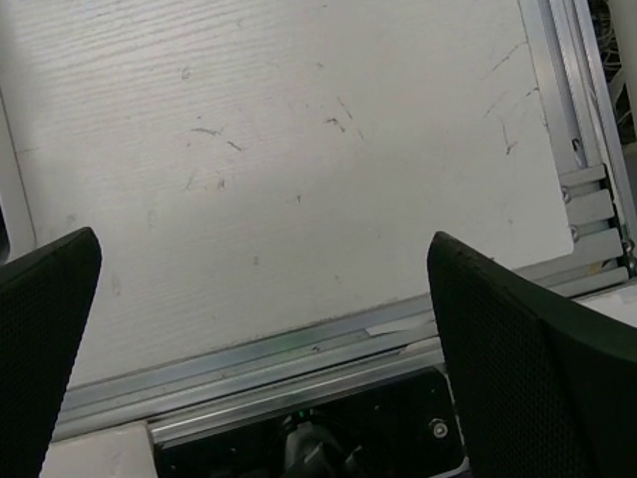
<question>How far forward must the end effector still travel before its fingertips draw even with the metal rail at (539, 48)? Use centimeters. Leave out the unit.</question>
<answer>24.4</answer>
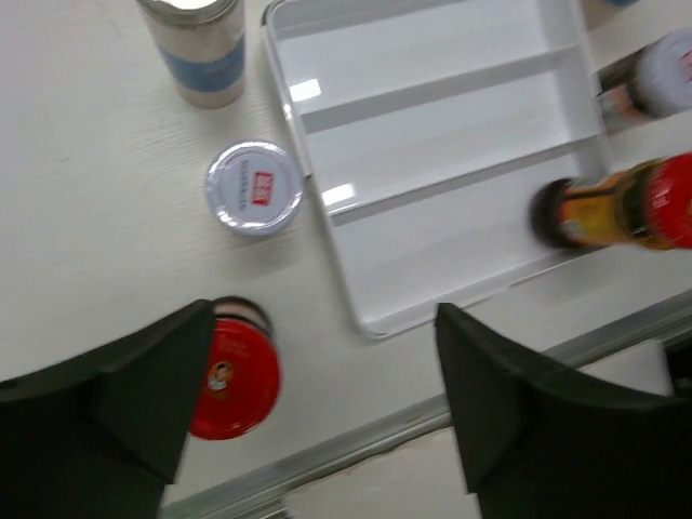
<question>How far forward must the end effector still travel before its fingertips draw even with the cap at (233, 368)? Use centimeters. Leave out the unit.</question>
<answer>1.7</answer>
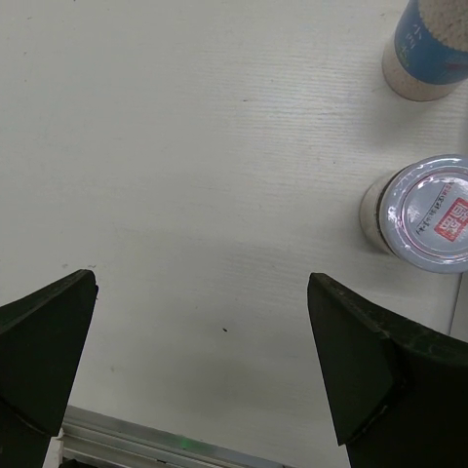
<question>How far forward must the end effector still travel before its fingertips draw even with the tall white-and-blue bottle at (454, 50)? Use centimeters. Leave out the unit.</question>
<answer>11.5</answer>
